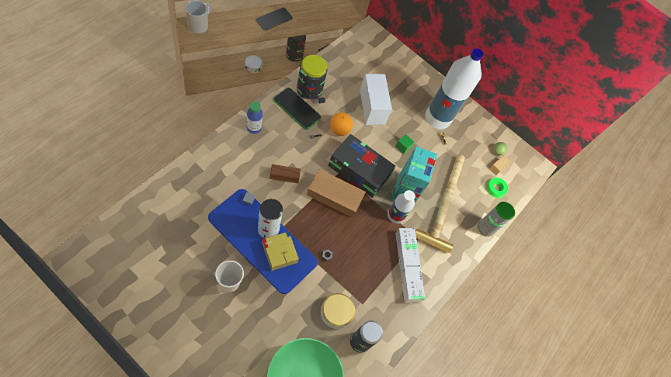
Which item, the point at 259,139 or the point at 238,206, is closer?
the point at 238,206

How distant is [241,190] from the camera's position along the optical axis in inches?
53.51

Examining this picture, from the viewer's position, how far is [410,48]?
1790mm

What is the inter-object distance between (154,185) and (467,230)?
884 millimetres

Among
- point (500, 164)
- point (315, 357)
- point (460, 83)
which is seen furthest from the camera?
point (500, 164)

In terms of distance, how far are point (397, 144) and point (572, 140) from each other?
52.0cm

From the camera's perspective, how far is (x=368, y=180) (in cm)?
146.5

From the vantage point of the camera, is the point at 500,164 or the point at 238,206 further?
the point at 500,164

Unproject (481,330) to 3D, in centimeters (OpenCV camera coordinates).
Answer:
(58.6, 57.1, 212.4)

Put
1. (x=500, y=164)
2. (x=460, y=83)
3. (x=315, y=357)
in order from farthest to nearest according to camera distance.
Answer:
1. (x=500, y=164)
2. (x=460, y=83)
3. (x=315, y=357)

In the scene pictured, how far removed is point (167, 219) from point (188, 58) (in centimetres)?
130.6

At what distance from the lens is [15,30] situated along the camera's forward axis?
2.38 meters

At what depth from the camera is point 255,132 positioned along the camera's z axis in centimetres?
153.8

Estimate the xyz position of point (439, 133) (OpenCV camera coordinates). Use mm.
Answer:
(326, -171, 1646)

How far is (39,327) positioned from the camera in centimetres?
186.0

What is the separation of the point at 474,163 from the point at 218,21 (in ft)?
4.16

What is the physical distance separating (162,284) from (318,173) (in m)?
0.50

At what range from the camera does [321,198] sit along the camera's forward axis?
1.47 metres

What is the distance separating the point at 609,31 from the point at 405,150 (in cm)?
60.5

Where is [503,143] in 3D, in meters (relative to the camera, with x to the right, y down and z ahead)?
(0.520, -0.141, 1.631)

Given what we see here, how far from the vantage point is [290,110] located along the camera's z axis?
5.224ft

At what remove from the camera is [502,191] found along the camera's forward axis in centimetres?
157.7
